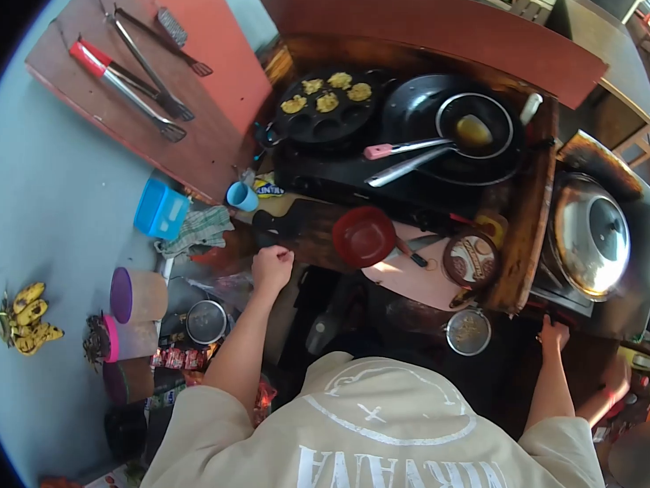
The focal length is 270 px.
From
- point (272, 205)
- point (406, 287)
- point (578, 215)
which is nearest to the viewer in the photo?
point (578, 215)

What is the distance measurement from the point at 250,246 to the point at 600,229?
113.0 centimetres

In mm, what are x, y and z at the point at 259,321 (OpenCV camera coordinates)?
(-124, 139, 481)

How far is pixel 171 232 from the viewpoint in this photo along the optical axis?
0.65 m

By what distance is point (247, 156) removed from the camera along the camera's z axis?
2.647 ft

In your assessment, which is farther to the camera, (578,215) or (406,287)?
(406,287)

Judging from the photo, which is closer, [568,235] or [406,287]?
[568,235]

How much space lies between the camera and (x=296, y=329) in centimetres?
127.0

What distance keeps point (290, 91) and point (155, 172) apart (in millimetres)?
432

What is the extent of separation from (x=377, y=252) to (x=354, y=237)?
0.230 feet

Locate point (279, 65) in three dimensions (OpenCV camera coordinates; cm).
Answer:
(-17.3, -57.0, 73.9)

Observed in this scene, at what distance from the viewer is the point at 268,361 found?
1292 millimetres

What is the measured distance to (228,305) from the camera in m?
0.99

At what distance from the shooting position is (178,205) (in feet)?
2.10

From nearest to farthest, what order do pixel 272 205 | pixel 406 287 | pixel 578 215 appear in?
pixel 578 215 < pixel 406 287 < pixel 272 205

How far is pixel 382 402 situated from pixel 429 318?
0.55 metres

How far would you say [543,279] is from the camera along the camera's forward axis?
0.55 metres

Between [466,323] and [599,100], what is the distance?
1.85 meters

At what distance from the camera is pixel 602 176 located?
397 mm

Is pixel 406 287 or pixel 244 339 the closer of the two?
pixel 244 339

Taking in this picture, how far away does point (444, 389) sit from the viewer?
1.151 feet

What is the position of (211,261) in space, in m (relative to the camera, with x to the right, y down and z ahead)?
(-0.378, 0.051, 0.846)

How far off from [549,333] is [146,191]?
3.533ft
